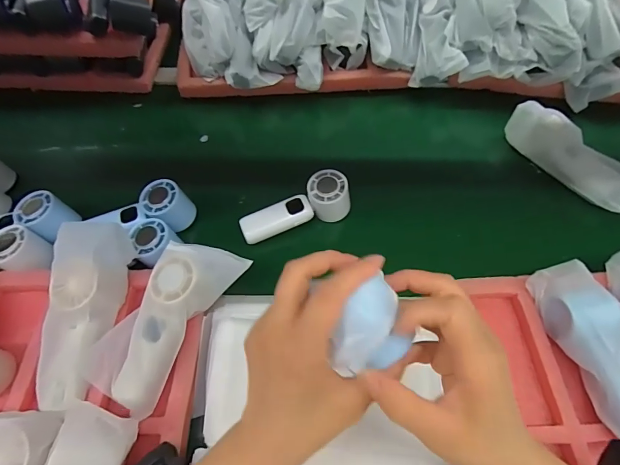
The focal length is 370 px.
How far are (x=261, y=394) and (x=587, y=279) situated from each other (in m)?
0.388

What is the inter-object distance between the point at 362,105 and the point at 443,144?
0.182 metres

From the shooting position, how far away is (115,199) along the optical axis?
805mm

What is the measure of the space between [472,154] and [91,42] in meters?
0.711

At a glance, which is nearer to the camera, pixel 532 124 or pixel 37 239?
pixel 37 239

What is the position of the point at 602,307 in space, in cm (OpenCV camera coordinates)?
(30.4, 7.8, 38.1)

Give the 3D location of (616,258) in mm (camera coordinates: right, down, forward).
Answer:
(365, 31, 436)

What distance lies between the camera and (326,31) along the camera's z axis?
0.609 meters

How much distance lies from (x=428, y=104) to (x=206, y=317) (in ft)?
1.843

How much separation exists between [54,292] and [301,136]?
0.532 meters

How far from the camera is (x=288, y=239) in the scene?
1.695 feet

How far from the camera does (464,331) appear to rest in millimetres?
208

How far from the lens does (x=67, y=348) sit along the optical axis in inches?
14.87

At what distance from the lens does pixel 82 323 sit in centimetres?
38.4

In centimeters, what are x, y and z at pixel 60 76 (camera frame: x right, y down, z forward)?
(-44.7, -27.9, 65.8)

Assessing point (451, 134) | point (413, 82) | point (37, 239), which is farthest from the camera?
point (451, 134)

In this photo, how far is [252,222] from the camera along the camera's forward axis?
0.499m

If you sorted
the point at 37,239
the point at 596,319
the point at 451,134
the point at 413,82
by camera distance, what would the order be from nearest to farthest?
the point at 596,319 → the point at 37,239 → the point at 413,82 → the point at 451,134

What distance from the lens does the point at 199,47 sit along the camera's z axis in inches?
25.11

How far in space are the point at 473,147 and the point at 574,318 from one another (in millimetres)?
431

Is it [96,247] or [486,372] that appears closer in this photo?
[486,372]

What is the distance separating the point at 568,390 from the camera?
380 millimetres

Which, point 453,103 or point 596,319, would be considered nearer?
point 596,319
